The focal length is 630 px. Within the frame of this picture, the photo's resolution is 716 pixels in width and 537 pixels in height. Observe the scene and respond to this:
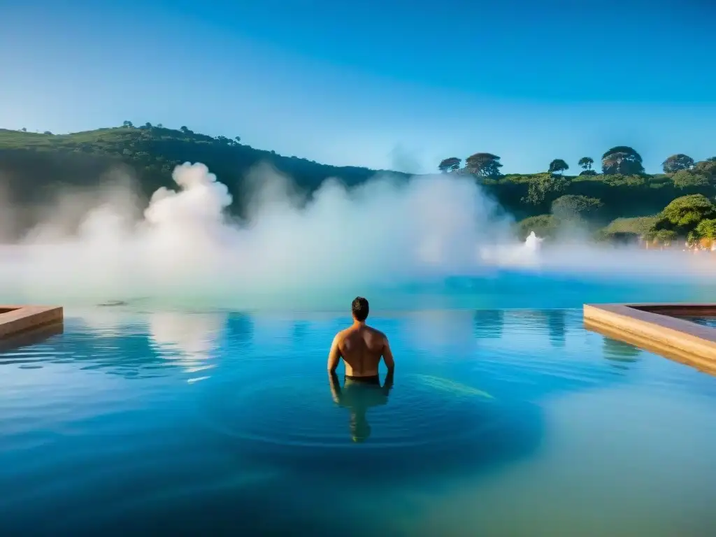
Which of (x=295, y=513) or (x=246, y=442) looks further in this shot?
(x=246, y=442)

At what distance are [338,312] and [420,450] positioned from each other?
32.1ft

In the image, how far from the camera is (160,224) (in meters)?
52.0

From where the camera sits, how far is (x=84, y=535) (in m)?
3.96

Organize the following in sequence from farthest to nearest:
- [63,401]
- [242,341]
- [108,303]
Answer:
1. [108,303]
2. [242,341]
3. [63,401]

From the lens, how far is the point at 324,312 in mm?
15031

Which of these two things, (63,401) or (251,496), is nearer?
(251,496)

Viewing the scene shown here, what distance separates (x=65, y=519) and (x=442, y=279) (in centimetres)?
2178

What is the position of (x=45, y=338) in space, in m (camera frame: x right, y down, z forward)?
(-5.56, 1.24, 11.13)

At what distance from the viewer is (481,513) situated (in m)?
4.35

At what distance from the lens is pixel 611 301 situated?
18.5 metres

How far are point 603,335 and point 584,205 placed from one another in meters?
66.8

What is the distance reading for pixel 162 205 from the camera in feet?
177

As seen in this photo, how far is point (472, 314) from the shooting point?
14.7 meters

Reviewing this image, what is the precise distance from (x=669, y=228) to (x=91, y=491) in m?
49.5

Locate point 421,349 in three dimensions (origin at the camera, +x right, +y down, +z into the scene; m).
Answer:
(1.05, 1.33, 10.30)

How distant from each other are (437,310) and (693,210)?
37113 millimetres

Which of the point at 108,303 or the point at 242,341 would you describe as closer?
the point at 242,341

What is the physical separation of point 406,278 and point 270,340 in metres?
14.9

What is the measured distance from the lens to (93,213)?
74250 millimetres

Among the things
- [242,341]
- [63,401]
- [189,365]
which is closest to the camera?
[63,401]

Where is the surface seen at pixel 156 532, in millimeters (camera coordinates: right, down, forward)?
(-1288, 1685, 3994)

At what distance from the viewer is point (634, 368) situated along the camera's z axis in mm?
8781
